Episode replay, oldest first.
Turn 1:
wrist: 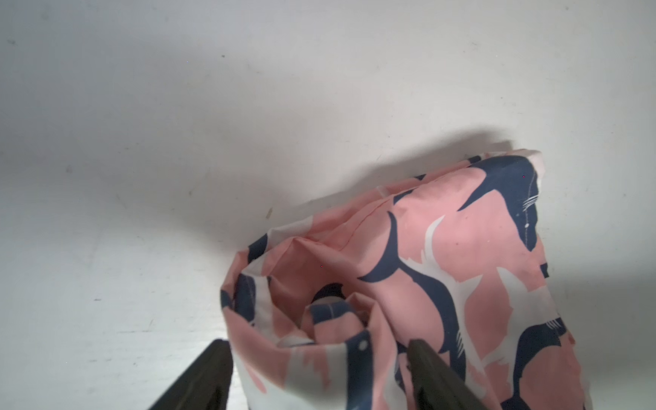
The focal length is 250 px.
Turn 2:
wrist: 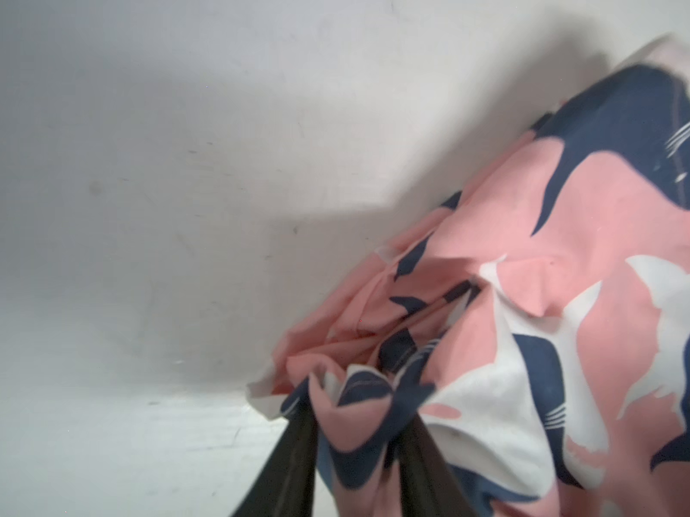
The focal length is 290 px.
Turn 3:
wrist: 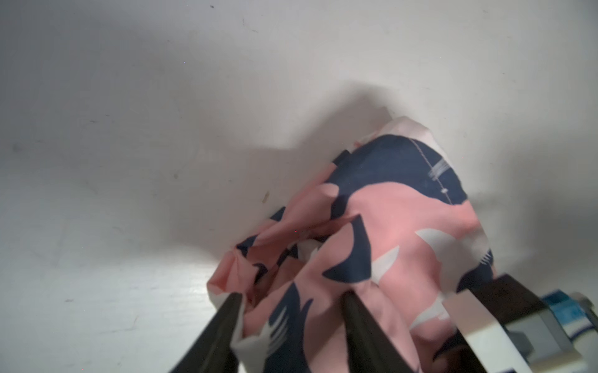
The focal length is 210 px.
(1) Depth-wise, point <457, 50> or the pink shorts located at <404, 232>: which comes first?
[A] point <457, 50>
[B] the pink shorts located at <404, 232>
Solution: B
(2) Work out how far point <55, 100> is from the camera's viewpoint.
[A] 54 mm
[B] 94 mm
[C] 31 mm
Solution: B
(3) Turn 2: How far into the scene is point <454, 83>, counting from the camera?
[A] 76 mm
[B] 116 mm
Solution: B
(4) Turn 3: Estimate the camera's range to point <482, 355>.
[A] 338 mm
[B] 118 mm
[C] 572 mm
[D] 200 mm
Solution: B
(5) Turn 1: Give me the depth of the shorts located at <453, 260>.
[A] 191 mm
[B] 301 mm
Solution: A
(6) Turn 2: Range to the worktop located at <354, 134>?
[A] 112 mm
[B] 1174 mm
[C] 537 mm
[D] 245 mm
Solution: A
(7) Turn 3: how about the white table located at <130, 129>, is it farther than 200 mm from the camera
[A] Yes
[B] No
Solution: B
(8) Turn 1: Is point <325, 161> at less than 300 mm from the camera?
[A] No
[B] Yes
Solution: B
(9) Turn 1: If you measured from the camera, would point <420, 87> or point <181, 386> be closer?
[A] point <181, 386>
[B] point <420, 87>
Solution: A
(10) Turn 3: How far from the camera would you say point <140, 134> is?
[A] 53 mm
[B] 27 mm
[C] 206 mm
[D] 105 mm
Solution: D
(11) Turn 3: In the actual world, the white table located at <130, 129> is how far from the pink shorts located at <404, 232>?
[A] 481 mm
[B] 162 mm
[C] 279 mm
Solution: B
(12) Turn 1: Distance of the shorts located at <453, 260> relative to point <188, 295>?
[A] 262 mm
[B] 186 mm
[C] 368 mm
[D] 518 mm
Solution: B
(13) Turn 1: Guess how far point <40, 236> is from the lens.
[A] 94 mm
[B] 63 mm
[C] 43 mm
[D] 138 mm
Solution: D
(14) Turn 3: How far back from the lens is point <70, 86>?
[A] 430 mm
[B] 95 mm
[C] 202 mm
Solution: B
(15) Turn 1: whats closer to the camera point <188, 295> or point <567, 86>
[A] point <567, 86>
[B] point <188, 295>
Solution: B
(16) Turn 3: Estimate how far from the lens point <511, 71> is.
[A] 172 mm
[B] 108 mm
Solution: A
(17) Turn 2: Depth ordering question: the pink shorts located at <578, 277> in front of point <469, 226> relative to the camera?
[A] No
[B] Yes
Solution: A
